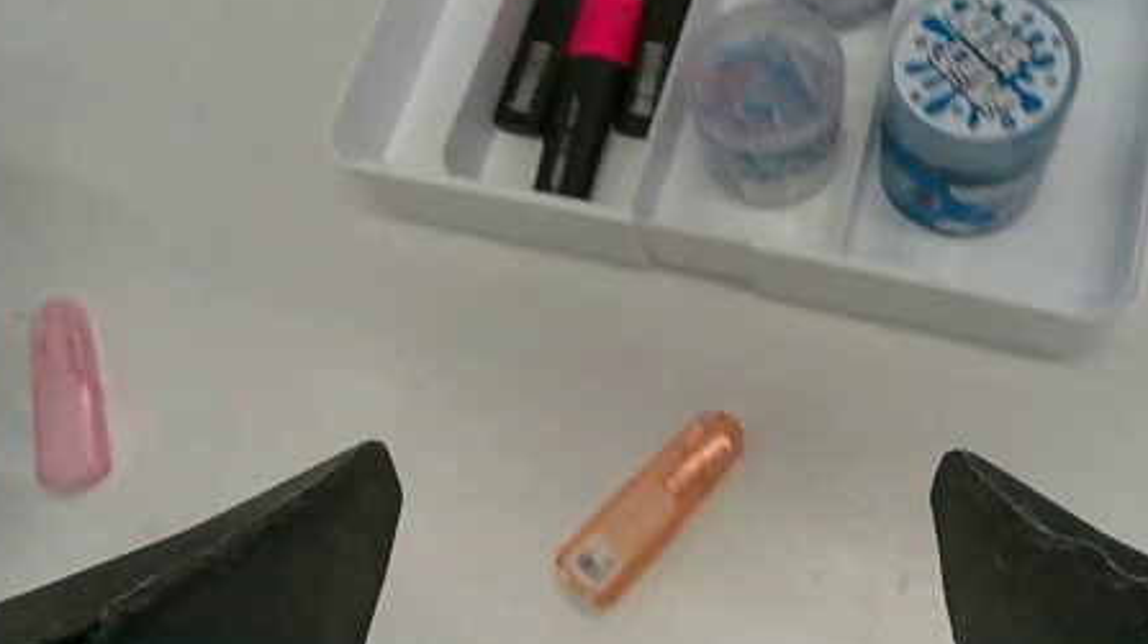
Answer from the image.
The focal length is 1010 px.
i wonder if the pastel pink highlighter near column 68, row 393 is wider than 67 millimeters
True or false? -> False
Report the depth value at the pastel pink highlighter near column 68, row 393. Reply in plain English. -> The pastel pink highlighter near column 68, row 393 has a depth from the camera of 414 millimeters.
